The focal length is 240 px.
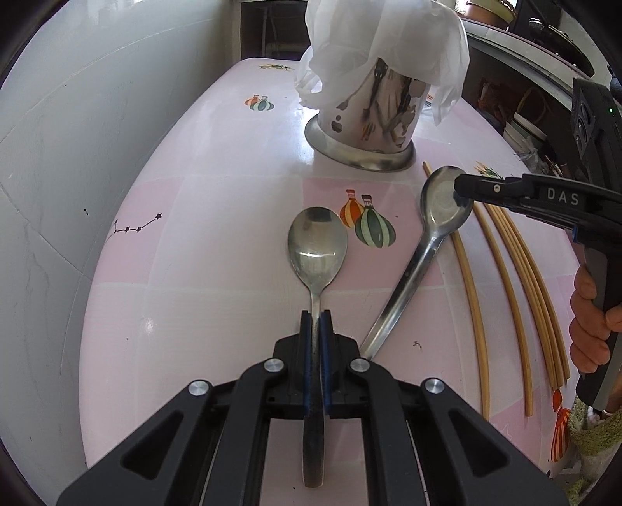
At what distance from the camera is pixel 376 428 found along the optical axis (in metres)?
0.05

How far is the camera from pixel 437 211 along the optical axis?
163mm

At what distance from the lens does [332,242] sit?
0.15m

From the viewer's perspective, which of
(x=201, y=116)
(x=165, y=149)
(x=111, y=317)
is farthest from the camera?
(x=201, y=116)

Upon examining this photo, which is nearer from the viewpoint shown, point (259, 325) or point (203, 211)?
point (259, 325)

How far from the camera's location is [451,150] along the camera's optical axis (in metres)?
0.25

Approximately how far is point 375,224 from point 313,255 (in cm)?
5.8

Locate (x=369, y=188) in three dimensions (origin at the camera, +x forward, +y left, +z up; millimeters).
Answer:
(188, -48, 61)

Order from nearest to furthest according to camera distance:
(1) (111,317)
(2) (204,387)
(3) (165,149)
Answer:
(2) (204,387) < (1) (111,317) < (3) (165,149)

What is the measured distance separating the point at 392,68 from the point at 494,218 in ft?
0.58

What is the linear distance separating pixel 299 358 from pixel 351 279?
0.07 metres

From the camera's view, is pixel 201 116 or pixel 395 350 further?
pixel 201 116

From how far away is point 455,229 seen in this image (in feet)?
0.53

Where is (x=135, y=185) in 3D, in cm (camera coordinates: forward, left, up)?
(17.2, 16.5, 7.2)

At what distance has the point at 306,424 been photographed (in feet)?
0.33

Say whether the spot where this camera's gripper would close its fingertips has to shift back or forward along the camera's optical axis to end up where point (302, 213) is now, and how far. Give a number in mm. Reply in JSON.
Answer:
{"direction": "forward", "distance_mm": 22}

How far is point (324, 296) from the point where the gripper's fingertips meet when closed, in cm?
1.9

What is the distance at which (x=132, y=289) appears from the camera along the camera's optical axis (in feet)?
0.41

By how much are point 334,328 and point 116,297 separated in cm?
14.5

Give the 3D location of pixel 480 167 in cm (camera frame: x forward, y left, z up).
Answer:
(24.2, -22.6, 12.7)

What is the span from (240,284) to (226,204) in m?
0.07

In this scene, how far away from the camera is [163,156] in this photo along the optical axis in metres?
0.19

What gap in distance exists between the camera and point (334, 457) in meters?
0.09

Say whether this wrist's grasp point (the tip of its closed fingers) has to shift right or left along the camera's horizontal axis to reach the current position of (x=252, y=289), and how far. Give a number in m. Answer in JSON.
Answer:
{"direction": "left", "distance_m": 0.034}

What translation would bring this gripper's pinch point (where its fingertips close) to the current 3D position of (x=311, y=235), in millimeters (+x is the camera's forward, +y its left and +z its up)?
(17, 0, 51)

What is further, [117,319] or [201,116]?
[201,116]
